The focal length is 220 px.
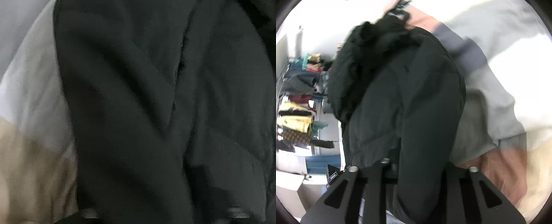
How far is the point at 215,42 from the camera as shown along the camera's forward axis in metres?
0.157

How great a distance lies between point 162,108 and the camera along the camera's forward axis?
10.2 centimetres

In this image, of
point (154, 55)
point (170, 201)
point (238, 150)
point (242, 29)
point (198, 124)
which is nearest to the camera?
point (170, 201)

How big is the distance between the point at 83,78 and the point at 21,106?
0.045 m

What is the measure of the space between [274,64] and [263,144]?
0.158 meters

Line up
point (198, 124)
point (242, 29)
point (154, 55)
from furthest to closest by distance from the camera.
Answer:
point (242, 29) > point (198, 124) > point (154, 55)

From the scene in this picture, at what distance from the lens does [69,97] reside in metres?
0.093

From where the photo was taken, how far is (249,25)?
0.202m

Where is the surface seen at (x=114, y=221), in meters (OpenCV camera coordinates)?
(-0.010, 0.041, 0.075)

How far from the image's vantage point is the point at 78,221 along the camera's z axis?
0.248 feet

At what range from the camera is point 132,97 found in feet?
0.316

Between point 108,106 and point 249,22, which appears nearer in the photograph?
point 108,106

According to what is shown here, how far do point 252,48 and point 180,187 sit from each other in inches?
6.99

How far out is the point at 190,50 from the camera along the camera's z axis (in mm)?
138

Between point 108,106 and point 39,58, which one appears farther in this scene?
point 39,58

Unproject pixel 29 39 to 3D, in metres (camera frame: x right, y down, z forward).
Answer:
(-0.063, -0.041, 0.109)

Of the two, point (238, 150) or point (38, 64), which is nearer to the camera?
point (38, 64)

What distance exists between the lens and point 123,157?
8.4cm

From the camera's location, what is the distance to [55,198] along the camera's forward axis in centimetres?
11.4

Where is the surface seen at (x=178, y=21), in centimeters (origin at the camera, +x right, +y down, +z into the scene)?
(2.3, -5.4, 12.1)

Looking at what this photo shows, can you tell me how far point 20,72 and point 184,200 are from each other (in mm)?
104

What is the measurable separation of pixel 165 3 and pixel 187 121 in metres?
0.072

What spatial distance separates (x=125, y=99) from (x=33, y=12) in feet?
0.272
